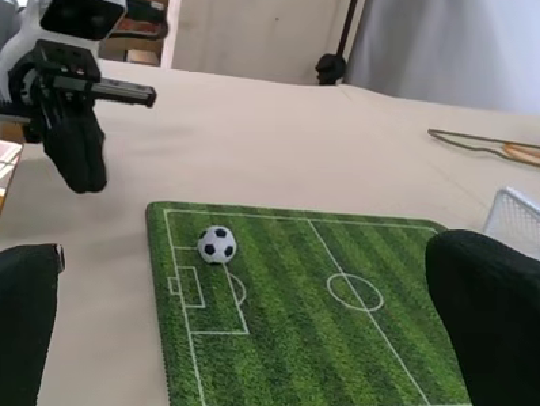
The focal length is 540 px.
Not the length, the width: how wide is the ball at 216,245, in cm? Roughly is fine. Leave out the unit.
2

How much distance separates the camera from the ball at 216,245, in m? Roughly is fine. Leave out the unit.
0.31

